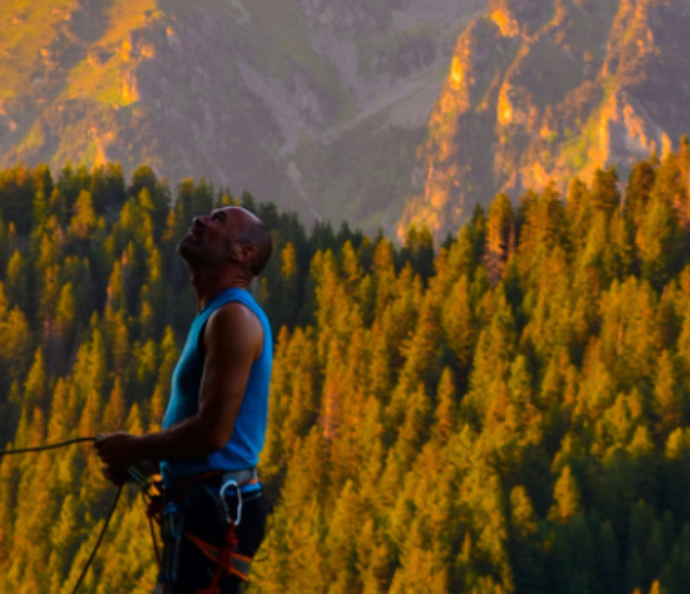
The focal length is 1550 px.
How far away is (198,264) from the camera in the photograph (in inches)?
316

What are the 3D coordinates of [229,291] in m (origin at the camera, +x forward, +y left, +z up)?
(7.94, 0.59, 0.03)

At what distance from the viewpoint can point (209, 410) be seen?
767cm

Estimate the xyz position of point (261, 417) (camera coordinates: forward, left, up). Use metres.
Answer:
(8.16, 0.44, -0.63)

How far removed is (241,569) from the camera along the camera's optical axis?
7845mm

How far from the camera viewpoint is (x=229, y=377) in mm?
7678

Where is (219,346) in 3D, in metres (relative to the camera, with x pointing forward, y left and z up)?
(7.72, 0.62, -0.25)

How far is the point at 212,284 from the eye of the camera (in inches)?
316

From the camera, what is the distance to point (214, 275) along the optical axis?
26.3 feet

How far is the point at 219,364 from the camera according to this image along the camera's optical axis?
7703 millimetres

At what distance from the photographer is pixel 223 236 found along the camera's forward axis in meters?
8.02

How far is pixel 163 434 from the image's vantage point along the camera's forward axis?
773 centimetres
